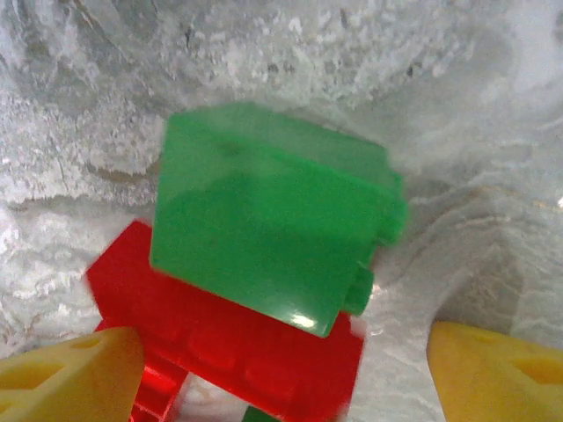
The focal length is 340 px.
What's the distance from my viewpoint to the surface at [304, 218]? 6.0 cm
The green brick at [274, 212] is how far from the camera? 6.1 cm
